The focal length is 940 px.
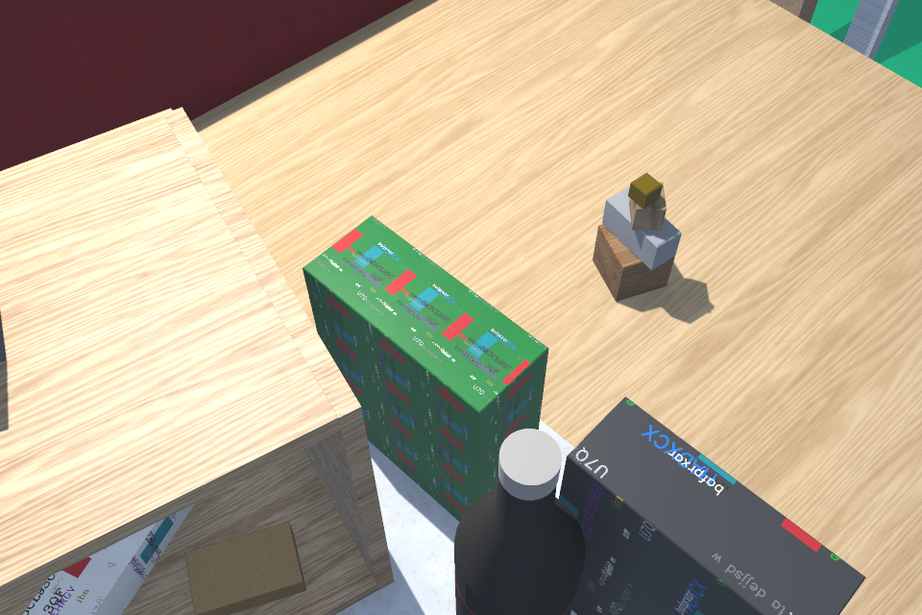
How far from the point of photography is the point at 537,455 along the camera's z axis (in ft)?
1.471

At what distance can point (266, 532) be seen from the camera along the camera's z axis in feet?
2.316

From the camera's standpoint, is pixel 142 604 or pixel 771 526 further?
pixel 142 604

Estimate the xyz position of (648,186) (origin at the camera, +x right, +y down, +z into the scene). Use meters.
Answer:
(0.155, -0.100, 0.776)

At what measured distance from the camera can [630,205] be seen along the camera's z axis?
81.8 cm

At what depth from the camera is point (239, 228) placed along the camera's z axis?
57.1 centimetres

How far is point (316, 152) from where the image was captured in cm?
98.7

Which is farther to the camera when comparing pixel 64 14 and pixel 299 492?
pixel 64 14

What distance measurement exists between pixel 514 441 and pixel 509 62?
2.312 feet

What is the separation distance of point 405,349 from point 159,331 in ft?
0.505

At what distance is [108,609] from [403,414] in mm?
252

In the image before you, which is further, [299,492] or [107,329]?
[299,492]

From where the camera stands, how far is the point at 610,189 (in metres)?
0.953

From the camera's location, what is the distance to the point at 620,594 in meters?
0.614

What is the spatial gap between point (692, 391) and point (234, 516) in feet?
1.306

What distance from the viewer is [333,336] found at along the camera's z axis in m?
0.685

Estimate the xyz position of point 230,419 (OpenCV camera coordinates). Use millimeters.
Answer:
(-122, 59, 495)
